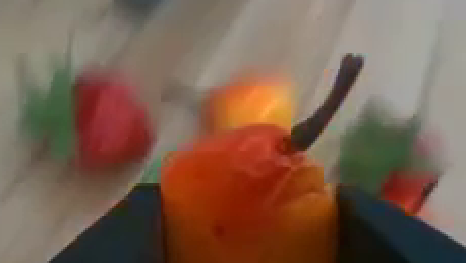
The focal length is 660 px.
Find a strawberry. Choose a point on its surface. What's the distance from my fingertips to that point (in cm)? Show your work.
Where the fingertips would meet: at (258, 215), depth ~ 11.0 cm
Strawberry: at (82, 113), depth ~ 20.9 cm
Ahead = object depth - fingertip depth = 20.9 - 11.0 = 9.9 cm
Right of the fingertips ~ -4.6 cm
Down from the fingertips ~ -1.5 cm
Total distance = sqrt(ahead**2 + right**2 + down**2) = sqrt(9.9**2 + (-4.6)**2 + (-1.5)**2) = 11.0 cm
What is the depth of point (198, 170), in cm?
9.8
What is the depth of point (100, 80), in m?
0.216
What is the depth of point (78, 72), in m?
0.252
